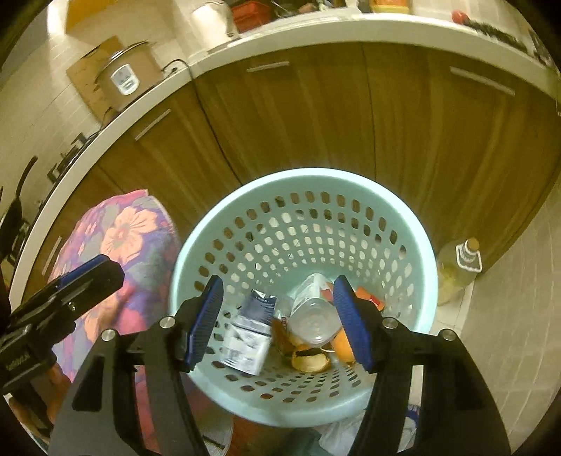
Prompt: Locate the pale blue basket and estimate the distance from the camera (meters).
Response: [417, 241], 0.163 metres

Prompt: depth check: point [303, 207] vs point [214, 175], which is farther
Response: Point [214, 175].

Prompt: Find the depth of point [222, 120].
Response: 0.679 metres.

Prompt: Find a flowered cloth. Give the pixel, then the depth in meters.
Response: [122, 228], 0.228 metres

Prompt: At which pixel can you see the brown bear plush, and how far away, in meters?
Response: No brown bear plush in this image.

